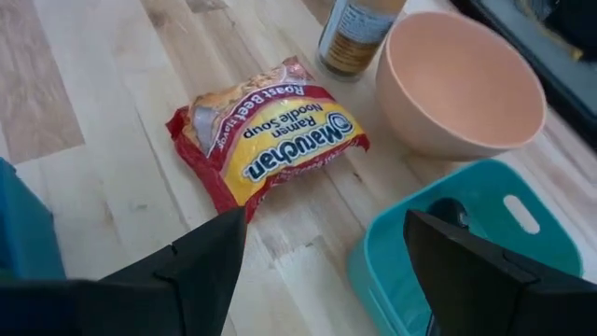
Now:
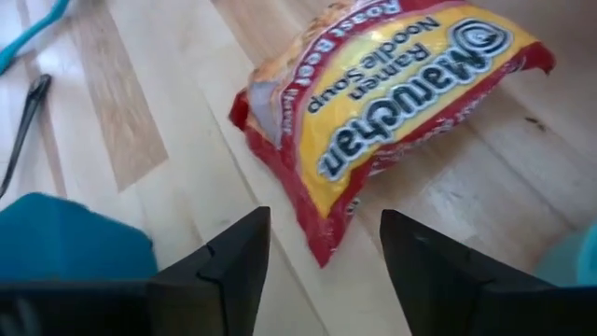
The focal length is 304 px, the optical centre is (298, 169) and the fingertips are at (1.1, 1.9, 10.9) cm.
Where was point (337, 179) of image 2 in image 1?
[257, 181]
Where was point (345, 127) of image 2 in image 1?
[267, 151]
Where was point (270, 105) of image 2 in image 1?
[211, 125]
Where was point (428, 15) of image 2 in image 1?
[317, 102]
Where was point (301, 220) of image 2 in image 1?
[219, 208]
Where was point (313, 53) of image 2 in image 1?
[249, 101]
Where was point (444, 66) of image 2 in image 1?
[322, 132]
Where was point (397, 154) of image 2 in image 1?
[290, 175]
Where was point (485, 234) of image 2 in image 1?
[326, 235]
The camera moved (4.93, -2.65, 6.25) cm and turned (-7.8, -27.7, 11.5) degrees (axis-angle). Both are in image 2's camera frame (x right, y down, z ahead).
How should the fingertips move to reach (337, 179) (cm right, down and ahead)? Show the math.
Same point in image 1: (257, 181)
Lens distortion: small
Corrected for the turn = (257, 181) rotated by (7.8, 27.7, -11.5) degrees = (407, 131)
Parallax in x = 407 - 337 = 70 px
Pixels from centre = 407 - 298 = 109 px
Depth = (focal length * move right - pixels from centre * move ahead) / parallax = (304 * 4.93 - 109 * 6.25) / 70 = (1498.72 - 681.25) / 70 = 817.47 / 70 = 11.7 cm
Right of the camera = (x - centre x) * depth / focal length = (337 - 298) * 11.7 / 304 = 1.5 cm
Down from the camera = (y - centre y) * depth / focal length = (179 - 169) * 11.7 / 304 = 0.4 cm
From the fingertips = (right, down, depth) - fingertips = (1.5, 0.4, 11.7) - (1.1, 1.9, 10.9) = (0.4, -1.5, 0.8) cm
Between the fingers? maybe
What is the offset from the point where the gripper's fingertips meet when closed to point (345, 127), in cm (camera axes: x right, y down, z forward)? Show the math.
Same point in image 1: (267, 151)
Lens distortion: small
Corrected for the turn = (267, 151) rotated by (7.8, 27.7, -11.5) degrees = (412, 97)
Parallax in x = 412 - 345 = 67 px
Pixels from centre = 412 - 298 = 114 px
Depth = (focal length * move right - pixels from centre * move ahead) / parallax = (304 * 4.93 - 114 * 6.25) / 67 = (1498.72 - 712.5) / 67 = 786.22 / 67 = 11.7 cm
Right of the camera = (x - centre x) * depth / focal length = (345 - 298) * 11.7 / 304 = 1.8 cm
Down from the camera = (y - centre y) * depth / focal length = (127 - 169) * 11.7 / 304 = -1.6 cm
From the fingertips = (right, down, depth) - fingertips = (1.8, -1.6, 11.7) - (1.1, 1.9, 10.9) = (0.7, -3.5, 0.8) cm
Between the fingers? no
